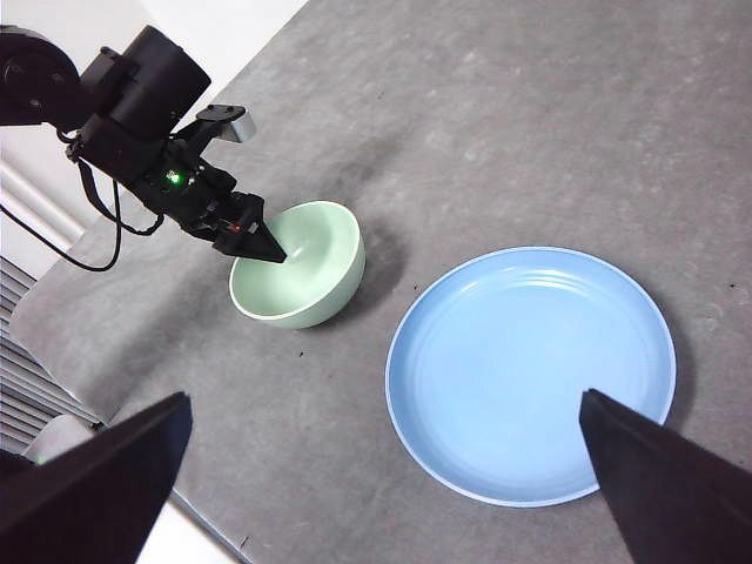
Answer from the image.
Input: What's the distance between the gripper's fingertips and the green bowl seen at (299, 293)? Roughly is fine. Reply in plain English.
Output: The green bowl lies roughly 41 centimeters from the fingertips.
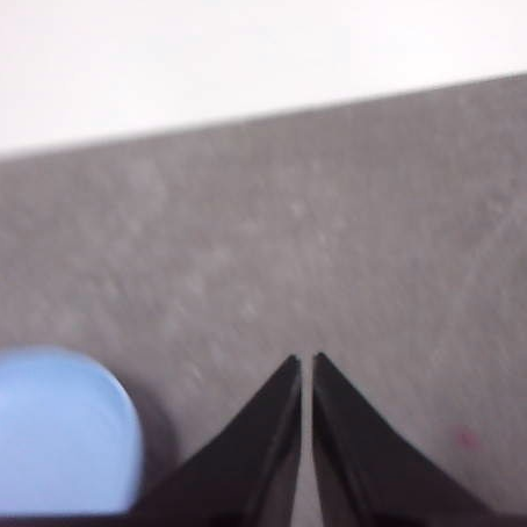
Input: What's the distance between the gripper's fingertips and the blue plate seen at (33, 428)? Roughly is fine. Reply in plain English.
Output: The blue plate lies roughly 24 centimeters from the fingertips.
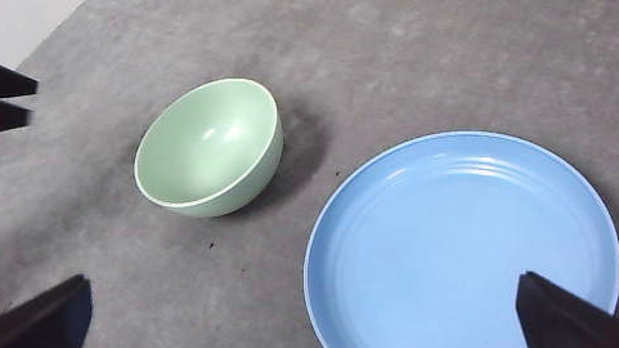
Input: What's the distance between the gripper's fingertips and the blue plate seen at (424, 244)? Roughly is fine. Reply in plain English.
Output: The blue plate lies roughly 30 centimeters from the fingertips.
